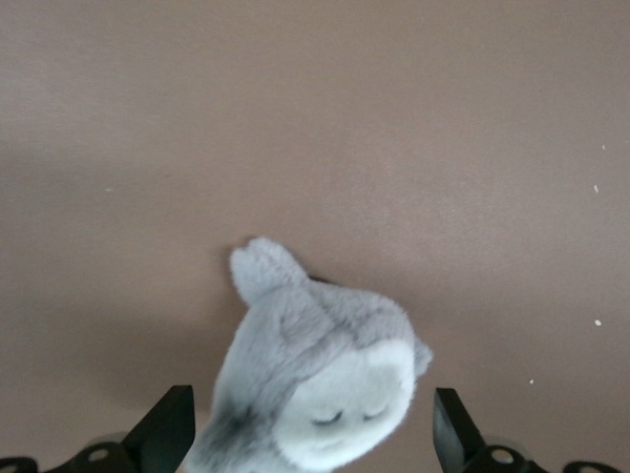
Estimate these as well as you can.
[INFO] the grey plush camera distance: 15.9 cm
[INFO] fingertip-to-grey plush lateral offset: 0.1 cm right
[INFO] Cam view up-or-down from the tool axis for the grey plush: up
